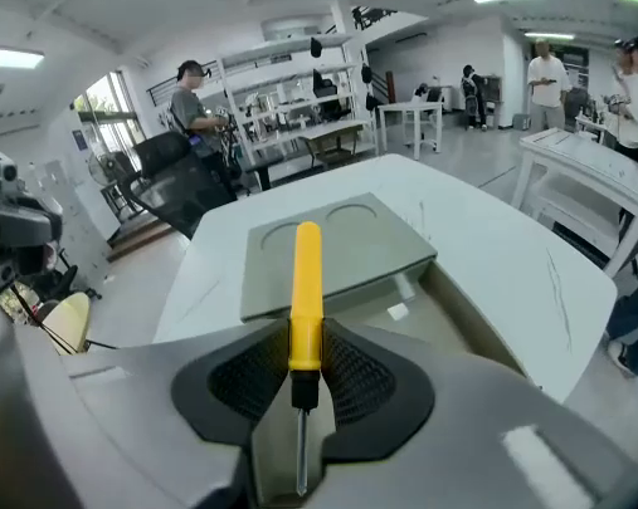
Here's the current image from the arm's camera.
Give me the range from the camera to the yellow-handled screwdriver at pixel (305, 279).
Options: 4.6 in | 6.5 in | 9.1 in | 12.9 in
4.6 in
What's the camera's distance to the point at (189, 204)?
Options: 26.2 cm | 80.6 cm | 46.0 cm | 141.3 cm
80.6 cm
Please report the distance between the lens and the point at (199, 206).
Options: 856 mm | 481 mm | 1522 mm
856 mm
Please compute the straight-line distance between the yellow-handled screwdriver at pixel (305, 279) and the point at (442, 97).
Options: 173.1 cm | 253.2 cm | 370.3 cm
370.3 cm
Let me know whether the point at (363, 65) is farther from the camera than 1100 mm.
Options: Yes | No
Yes
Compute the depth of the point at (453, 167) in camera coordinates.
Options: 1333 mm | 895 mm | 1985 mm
1985 mm
